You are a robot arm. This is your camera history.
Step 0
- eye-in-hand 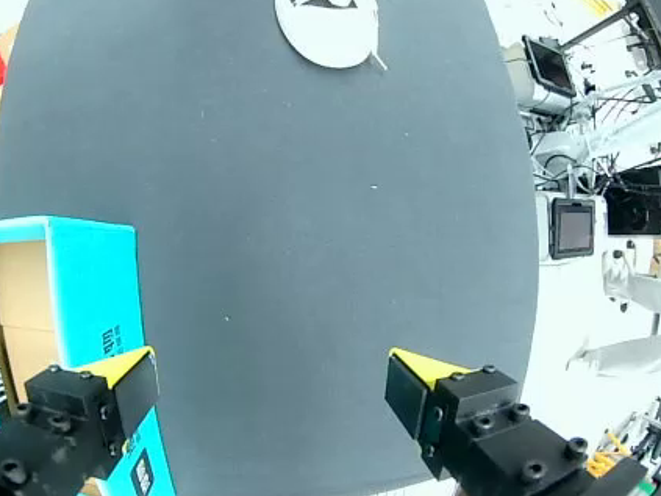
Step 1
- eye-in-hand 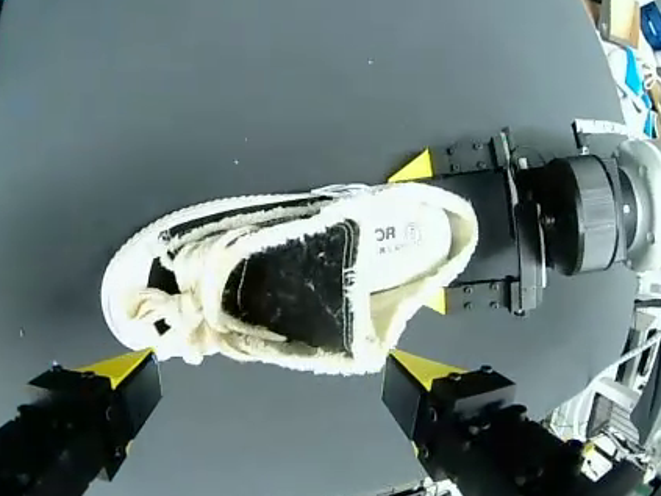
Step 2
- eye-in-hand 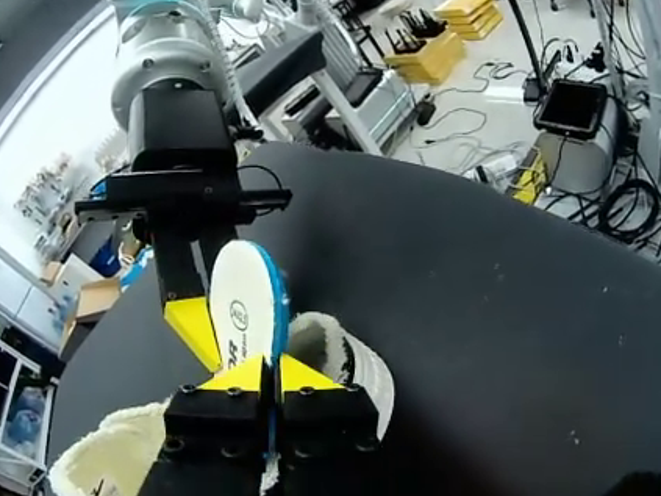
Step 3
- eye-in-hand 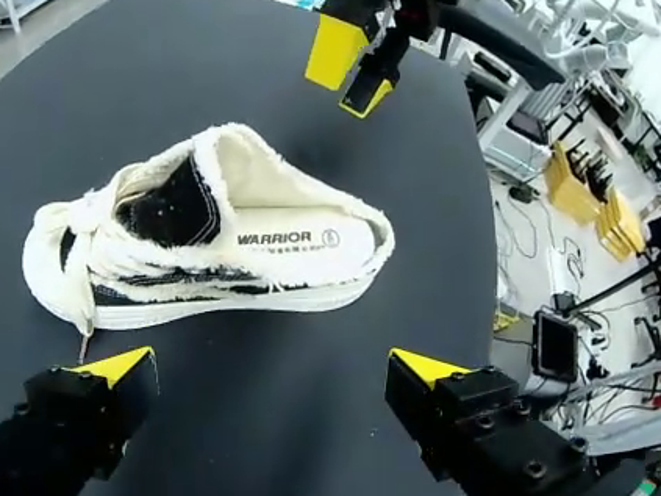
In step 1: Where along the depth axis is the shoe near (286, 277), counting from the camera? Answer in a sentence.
The distance from the camera to the shoe near (286, 277) comes out to 0.149 metres.
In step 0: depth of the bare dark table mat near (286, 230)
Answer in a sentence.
As far as I can tell, the bare dark table mat near (286, 230) is 0.310 metres from the camera.
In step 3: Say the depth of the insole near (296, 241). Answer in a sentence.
The depth of the insole near (296, 241) is 0.223 metres.
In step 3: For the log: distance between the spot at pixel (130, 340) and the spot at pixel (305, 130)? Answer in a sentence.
The 3D distance between the spot at pixel (130, 340) and the spot at pixel (305, 130) comes to 0.254 metres.
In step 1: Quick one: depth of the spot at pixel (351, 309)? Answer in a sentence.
The estimated depth of the spot at pixel (351, 309) from the camera is 0.135 metres.
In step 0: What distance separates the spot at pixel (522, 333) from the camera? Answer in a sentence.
The range from the camera to the spot at pixel (522, 333) is 0.375 metres.
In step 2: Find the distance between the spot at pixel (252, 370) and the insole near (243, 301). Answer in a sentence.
The spot at pixel (252, 370) and the insole near (243, 301) sit about 0.030 metres from each other.
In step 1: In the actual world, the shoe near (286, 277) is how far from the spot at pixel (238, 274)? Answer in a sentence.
A string stretched from the shoe near (286, 277) to the spot at pixel (238, 274) would measure 0.026 metres.
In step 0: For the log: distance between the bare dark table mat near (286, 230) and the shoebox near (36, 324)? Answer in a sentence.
The distance of the bare dark table mat near (286, 230) from the shoebox near (36, 324) is about 0.309 metres.
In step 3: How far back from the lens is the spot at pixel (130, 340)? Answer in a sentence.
The depth of the spot at pixel (130, 340) is 0.189 metres.
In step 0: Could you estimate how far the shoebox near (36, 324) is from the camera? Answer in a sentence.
The distance between the lens and the shoebox near (36, 324) is 0.255 metres.
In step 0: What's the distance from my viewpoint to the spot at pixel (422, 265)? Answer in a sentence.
The depth of the spot at pixel (422, 265) is 0.339 metres.
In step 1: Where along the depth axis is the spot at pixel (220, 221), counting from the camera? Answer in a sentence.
The spot at pixel (220, 221) lies at roughly 0.176 metres from the camera.
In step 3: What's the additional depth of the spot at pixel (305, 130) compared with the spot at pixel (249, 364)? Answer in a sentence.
The camera's distance to the spot at pixel (305, 130) is greater than its distance to the spot at pixel (249, 364) by 0.114 metres.
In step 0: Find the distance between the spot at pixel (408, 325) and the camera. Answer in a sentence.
In camera coordinates, the spot at pixel (408, 325) has a depth of 0.339 metres.
